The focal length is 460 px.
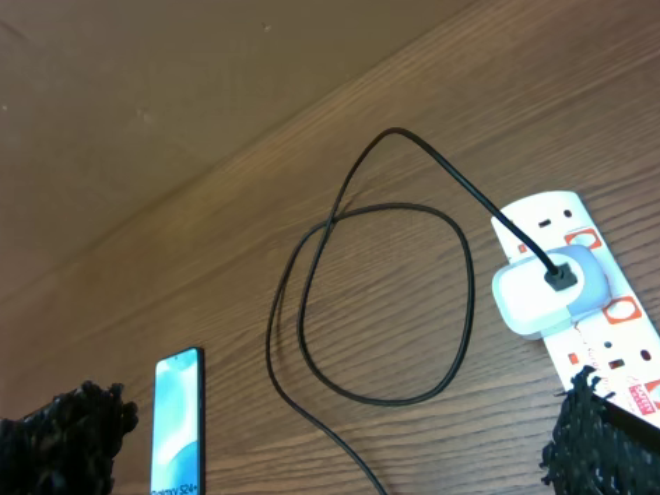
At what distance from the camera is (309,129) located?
0.561 metres

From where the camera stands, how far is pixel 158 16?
45.5 cm

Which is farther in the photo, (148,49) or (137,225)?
(137,225)

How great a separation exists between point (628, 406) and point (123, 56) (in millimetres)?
548

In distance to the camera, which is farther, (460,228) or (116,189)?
(116,189)

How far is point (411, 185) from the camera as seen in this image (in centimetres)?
44.9

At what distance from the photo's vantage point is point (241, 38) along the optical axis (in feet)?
1.597

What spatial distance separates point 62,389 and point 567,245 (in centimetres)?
70.5

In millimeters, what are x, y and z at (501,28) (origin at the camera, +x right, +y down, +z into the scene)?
(174, -222, 451)

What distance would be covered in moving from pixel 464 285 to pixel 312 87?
0.317 m

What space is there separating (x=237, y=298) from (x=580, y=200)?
0.369 metres

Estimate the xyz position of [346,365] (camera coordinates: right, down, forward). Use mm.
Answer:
(15, 110, 422)

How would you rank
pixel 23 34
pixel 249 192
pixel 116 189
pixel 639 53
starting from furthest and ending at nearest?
pixel 116 189, pixel 249 192, pixel 23 34, pixel 639 53

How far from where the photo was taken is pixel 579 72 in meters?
0.388

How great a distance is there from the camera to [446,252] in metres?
0.403

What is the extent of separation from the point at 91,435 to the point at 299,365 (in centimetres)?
37.5

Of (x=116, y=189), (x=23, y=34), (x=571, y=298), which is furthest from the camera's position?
(x=116, y=189)

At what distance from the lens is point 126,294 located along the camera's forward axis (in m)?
0.668

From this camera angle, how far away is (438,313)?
0.388m

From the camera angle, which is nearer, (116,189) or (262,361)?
(262,361)

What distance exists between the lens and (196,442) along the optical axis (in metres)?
0.480

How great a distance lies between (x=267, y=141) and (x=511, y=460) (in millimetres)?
456

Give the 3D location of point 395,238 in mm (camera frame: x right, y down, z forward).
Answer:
(63, -9, 439)
